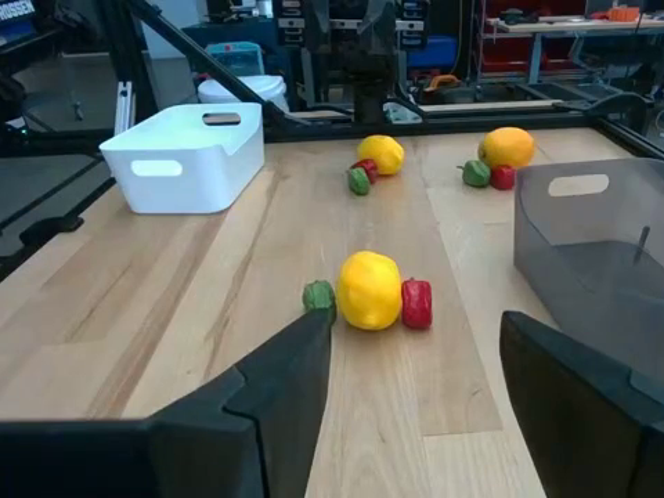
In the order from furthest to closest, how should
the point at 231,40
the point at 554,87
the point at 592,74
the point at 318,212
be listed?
the point at 592,74
the point at 231,40
the point at 554,87
the point at 318,212

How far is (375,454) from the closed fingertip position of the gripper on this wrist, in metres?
0.171

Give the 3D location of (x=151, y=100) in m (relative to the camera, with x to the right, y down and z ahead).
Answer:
(-0.279, -0.232, 0.730)

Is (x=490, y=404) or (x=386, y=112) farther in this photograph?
(x=386, y=112)

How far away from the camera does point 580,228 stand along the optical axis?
397 millimetres

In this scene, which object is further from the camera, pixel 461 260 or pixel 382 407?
pixel 461 260

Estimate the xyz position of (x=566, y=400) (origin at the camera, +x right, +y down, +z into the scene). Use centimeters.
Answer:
(4.0, 2.6, 7.3)

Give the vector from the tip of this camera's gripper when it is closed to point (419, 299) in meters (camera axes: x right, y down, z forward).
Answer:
(0.044, 0.018, 0.220)

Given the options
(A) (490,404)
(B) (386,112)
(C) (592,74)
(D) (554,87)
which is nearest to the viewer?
(A) (490,404)

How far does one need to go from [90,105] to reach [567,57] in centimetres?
356.0

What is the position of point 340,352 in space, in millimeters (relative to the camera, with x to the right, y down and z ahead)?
(7, 74, 321)

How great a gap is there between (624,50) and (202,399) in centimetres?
431.7

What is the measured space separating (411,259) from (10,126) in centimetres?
75.2

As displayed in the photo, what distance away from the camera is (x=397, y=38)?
0.533 meters

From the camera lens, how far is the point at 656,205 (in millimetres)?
369

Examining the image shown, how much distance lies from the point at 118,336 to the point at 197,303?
0.205 ft

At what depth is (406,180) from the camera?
576 millimetres

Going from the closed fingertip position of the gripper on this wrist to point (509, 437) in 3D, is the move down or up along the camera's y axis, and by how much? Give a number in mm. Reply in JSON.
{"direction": "down", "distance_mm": 89}

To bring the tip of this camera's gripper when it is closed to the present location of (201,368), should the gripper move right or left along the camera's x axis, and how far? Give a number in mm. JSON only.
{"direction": "left", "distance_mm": 112}

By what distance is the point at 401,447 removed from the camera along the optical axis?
25.0 centimetres

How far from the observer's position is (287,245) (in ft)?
1.503

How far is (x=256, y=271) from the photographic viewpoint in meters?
0.423

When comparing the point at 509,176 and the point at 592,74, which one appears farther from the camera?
the point at 592,74

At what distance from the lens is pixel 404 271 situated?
15.75 inches

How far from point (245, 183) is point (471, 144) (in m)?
0.342

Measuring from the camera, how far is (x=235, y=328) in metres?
0.355

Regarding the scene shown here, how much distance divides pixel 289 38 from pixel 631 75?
3.997 metres
